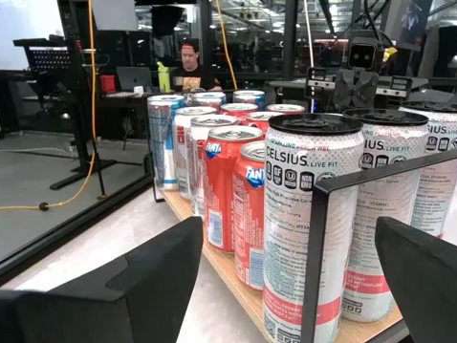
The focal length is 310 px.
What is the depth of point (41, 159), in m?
3.162
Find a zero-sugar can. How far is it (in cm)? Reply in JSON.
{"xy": [249, 175], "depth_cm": 22.9}
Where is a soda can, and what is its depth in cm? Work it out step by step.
Pixel: (163, 104)
Edges: (166, 95), (166, 189)
Apparent size = 189 − 95 = 94 px
Physical size ≈ 13.7 cm
Distance from the camera = focal length × physical size / apparent size = 310 × 13.7 / 94 = 45.2 cm
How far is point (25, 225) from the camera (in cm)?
200.6
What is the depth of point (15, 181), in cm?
265.7
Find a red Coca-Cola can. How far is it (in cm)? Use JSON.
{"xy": [228, 138], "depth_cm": 28.2}
